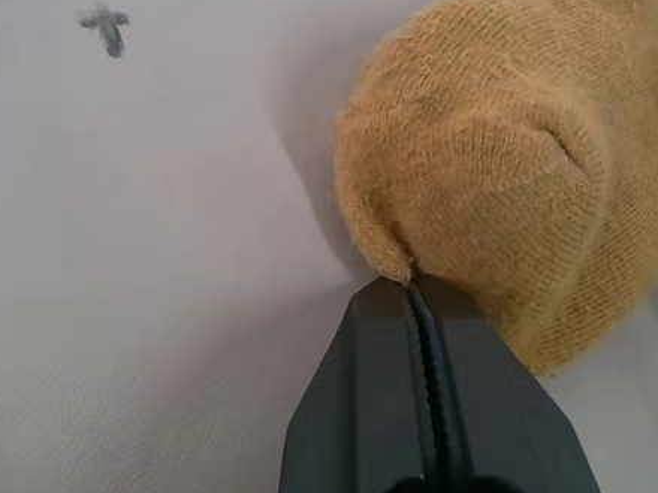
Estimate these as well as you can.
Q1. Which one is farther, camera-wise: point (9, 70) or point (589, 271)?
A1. I think point (589, 271).

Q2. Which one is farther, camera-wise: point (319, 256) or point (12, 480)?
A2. I think point (319, 256).

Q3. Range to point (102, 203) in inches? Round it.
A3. Close to 3 in.

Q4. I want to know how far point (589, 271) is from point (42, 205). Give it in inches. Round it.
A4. Estimated: 4 in.

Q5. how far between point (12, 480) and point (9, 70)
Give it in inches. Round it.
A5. Best guess: 2 in.

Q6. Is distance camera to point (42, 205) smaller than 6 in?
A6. yes

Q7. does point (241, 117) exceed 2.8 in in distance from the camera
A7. yes

